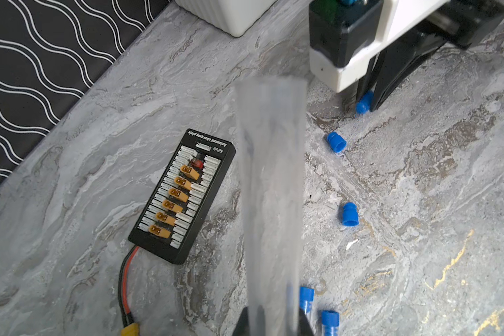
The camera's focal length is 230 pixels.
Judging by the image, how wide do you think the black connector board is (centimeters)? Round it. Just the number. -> 7
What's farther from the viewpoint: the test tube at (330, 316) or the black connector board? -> black connector board
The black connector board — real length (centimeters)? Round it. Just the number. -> 14
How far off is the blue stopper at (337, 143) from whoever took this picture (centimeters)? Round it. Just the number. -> 26
